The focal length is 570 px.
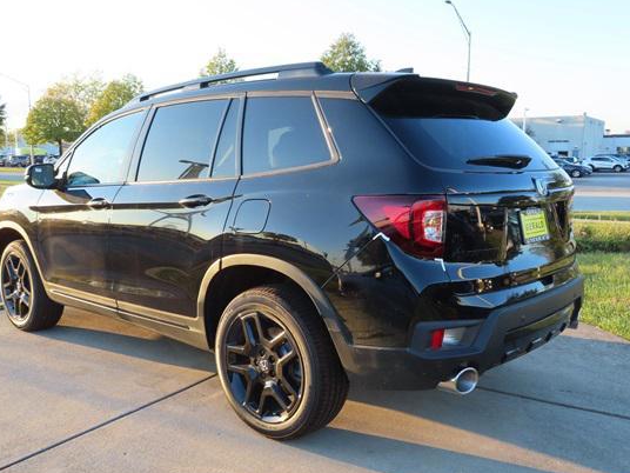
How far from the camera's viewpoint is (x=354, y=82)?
2.92m

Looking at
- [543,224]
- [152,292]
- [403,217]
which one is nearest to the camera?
[403,217]

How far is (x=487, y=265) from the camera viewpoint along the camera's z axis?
271 centimetres

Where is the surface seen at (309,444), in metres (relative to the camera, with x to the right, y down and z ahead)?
(-0.03, 1.13, 3.09)

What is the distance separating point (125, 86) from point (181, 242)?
57232mm

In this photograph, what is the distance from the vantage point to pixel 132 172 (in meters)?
3.94

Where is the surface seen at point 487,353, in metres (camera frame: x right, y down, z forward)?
(0.80, 0.54, 2.67)

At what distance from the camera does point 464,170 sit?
2743 millimetres

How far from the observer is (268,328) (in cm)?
313

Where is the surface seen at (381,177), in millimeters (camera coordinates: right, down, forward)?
(306, -275, 2652)

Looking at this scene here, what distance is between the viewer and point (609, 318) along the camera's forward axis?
16.9 ft

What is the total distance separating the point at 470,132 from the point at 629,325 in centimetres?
292

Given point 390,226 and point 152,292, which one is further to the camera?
point 152,292

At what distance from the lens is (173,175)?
364cm

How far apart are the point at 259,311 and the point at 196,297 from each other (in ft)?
1.74

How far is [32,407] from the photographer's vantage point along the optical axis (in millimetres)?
3457

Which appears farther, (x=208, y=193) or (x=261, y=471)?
(x=208, y=193)

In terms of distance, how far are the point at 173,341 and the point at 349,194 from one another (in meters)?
2.65

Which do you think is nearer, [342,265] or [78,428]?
[342,265]

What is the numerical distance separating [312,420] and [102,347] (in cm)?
234

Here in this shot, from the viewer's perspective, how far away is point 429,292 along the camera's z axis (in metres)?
2.54

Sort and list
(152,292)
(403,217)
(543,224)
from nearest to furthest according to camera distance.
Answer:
(403,217) → (543,224) → (152,292)

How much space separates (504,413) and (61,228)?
11.2 feet
